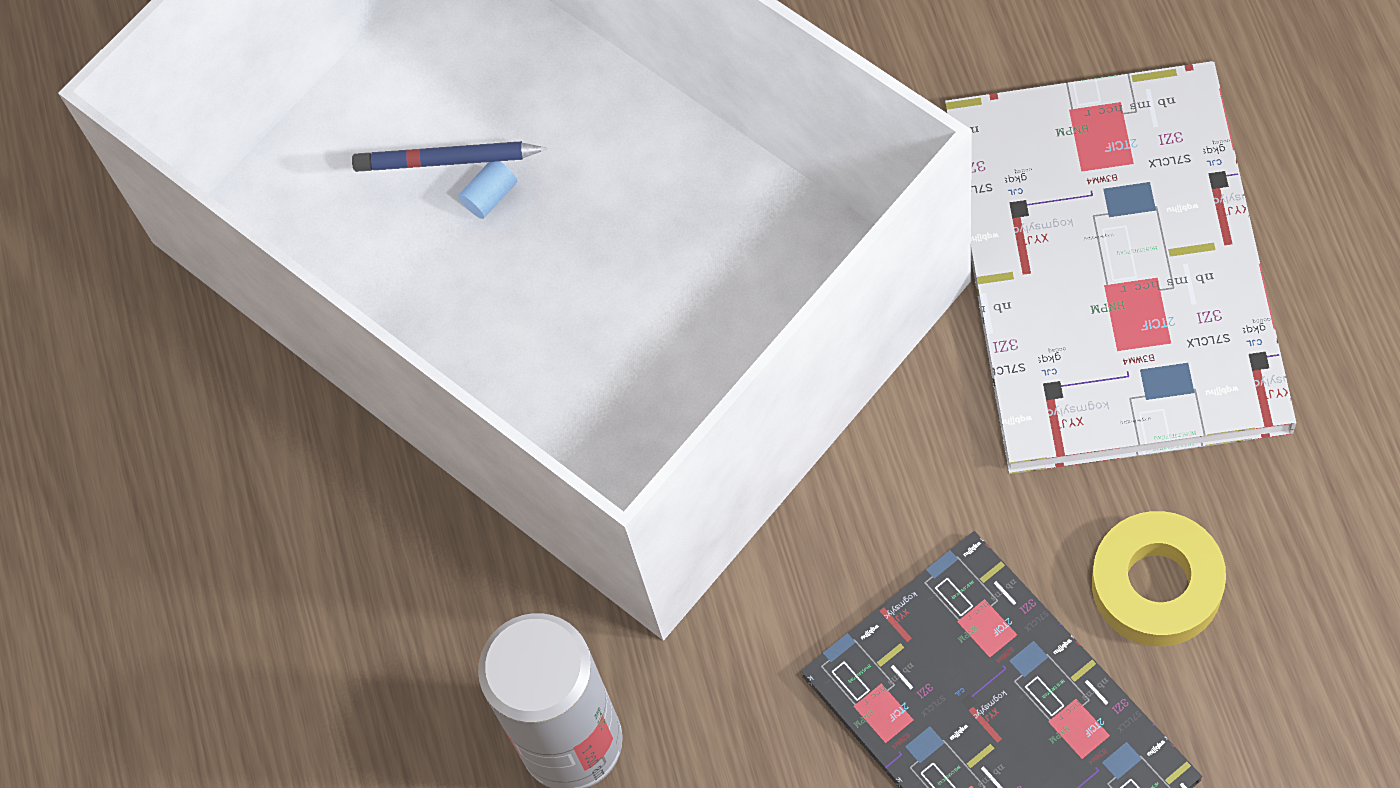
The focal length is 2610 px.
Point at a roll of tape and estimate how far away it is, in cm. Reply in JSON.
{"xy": [1170, 544], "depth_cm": 133.2}
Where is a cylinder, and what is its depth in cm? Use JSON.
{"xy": [487, 188], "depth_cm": 144.8}
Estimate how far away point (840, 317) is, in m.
1.275
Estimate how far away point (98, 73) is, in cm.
133.1
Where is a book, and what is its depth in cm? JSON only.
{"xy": [987, 690], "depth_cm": 132.0}
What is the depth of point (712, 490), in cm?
127.4
